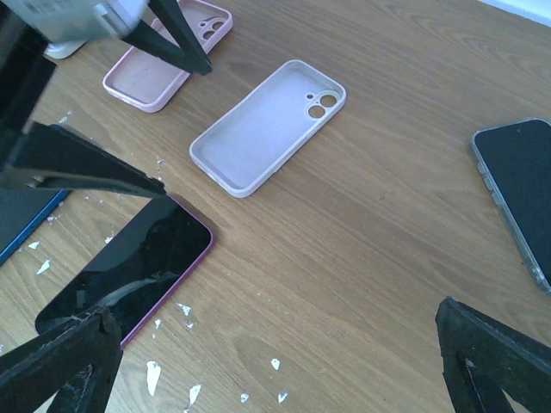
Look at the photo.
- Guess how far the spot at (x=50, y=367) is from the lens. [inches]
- 2.6 in
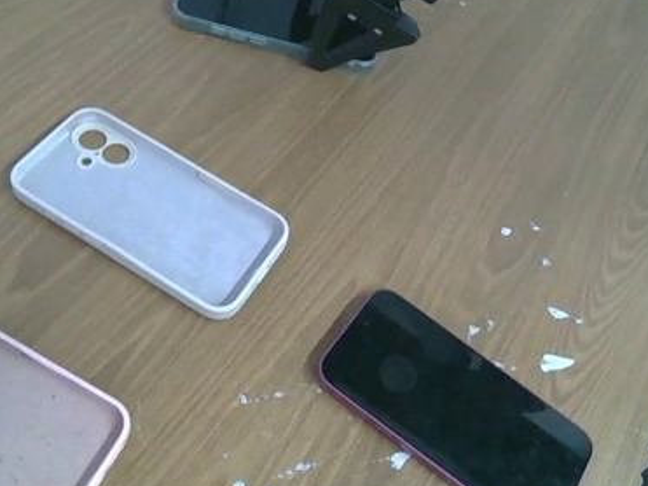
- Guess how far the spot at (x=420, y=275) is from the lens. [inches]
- 16.3 in
